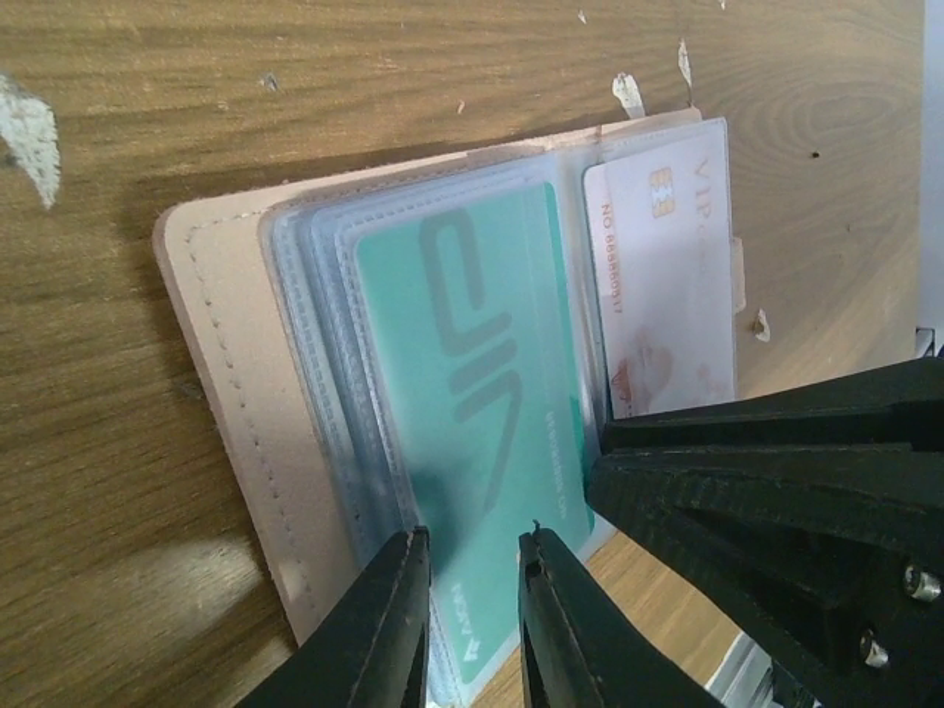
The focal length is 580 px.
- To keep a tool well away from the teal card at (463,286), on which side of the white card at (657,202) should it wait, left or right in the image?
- Right
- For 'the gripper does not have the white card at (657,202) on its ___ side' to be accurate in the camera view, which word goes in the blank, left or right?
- Left
